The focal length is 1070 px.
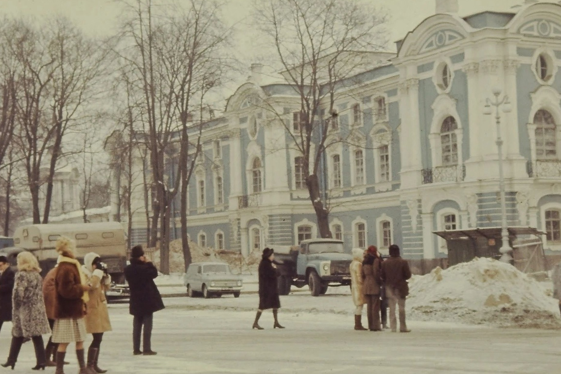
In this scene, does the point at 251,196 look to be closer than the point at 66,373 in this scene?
No

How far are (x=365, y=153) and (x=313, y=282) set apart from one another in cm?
2115

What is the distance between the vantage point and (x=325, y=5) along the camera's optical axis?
47036mm

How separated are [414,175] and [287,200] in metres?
12.3

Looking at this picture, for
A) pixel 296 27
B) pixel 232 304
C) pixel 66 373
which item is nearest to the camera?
pixel 66 373

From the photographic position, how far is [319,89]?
47.2 metres

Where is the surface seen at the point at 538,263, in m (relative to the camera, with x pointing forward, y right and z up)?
(38.77, 9.38, -2.79)

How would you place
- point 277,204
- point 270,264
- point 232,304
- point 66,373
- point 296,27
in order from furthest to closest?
point 277,204, point 296,27, point 232,304, point 270,264, point 66,373

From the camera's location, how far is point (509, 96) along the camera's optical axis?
4567cm

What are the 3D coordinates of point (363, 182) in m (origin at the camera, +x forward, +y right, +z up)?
(55.95, 4.35, 0.26)

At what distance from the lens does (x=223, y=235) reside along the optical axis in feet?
225

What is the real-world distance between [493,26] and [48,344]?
1341 inches

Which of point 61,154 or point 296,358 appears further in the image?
point 61,154

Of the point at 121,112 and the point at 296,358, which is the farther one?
the point at 121,112

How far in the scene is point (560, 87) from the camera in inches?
1869

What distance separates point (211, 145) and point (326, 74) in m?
13.9

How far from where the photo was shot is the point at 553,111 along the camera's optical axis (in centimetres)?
4716

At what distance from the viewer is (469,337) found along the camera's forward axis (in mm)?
18762

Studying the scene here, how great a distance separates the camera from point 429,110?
161 ft

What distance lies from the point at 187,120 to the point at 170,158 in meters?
14.0

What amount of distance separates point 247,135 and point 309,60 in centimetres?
1691

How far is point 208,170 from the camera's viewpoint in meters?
70.5

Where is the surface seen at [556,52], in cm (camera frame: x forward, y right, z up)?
(4719, 1219, 595)
